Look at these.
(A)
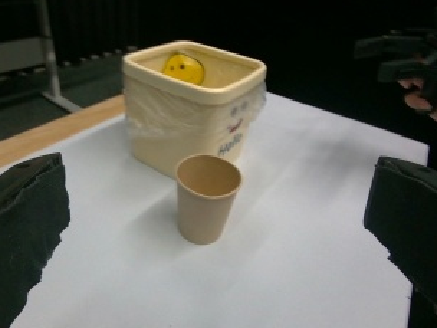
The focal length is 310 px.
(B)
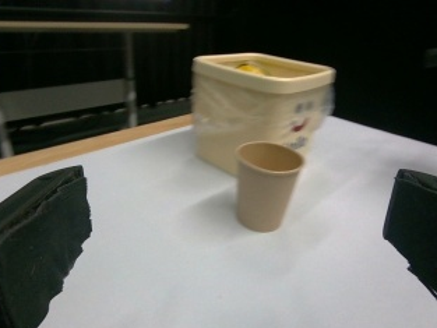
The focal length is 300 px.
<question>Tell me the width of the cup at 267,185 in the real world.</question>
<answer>5.7 cm</answer>
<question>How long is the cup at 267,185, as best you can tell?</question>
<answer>10.0 cm</answer>
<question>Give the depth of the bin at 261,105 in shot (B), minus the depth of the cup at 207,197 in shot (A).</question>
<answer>6.3 cm</answer>
